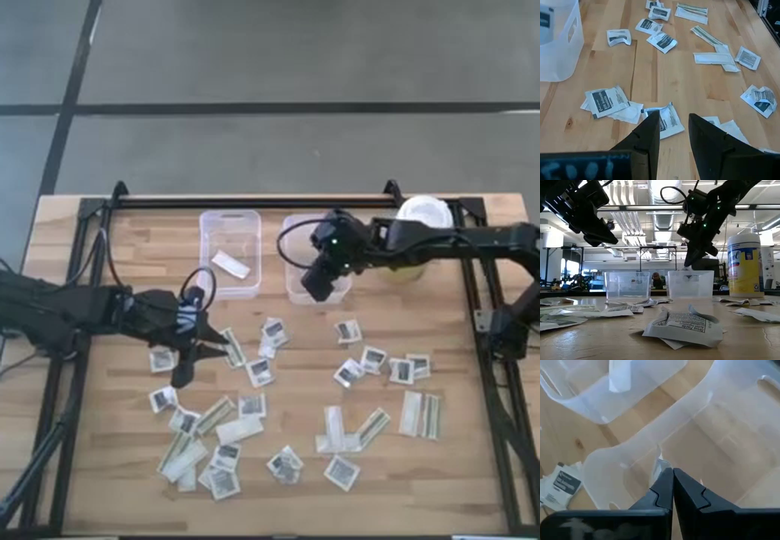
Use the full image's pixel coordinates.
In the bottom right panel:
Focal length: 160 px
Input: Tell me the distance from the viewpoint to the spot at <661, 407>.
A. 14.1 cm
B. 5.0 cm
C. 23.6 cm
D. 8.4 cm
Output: C
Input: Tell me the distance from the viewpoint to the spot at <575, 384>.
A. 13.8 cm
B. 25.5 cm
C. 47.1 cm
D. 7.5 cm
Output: B
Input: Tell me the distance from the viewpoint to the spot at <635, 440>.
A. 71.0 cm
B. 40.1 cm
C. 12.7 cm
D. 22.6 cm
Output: D
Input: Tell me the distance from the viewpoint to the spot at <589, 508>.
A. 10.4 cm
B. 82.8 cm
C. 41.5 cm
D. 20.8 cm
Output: D
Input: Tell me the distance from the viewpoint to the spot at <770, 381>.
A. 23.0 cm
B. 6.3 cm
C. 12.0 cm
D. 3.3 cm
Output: A
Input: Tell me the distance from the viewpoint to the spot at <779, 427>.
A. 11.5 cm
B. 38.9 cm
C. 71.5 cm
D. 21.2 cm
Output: D
